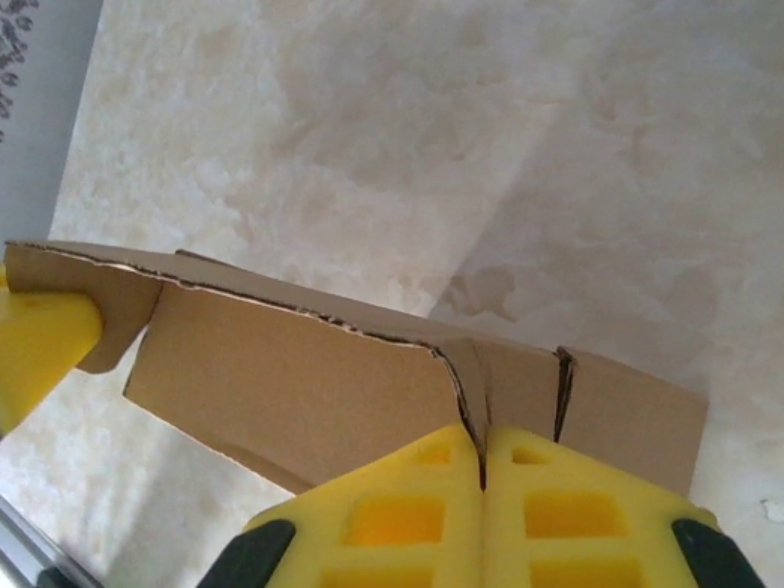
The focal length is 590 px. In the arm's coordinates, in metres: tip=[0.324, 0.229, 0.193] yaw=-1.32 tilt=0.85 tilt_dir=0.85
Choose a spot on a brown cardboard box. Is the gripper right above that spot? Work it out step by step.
Brown cardboard box: at (306, 384)
Spot straight below the gripper: (635, 419)
Error right in the picture ≈ -0.072 m
Error up in the picture ≈ 0.010 m
Picture right, in the arm's axes = (cos(yaw), sin(yaw)) = (cos(-1.32), sin(-1.32)) = (0.248, -0.969)
Picture up, in the arm's axes = (-sin(yaw), cos(yaw)) = (0.969, 0.248)
Move = error right × picture right + error up × picture up = -0.072 × (0.248, -0.969) + 0.010 × (0.969, 0.248) = (-0.008, 0.072) m
Goal = tip + move = (0.324, 0.229) + (-0.008, 0.072) = (0.316, 0.301) m
Length of the move = √((-0.008)² + 0.072²) = 0.072 m
Lined up (within 0.02 m)? 0.072 ≥ 0.02, so no
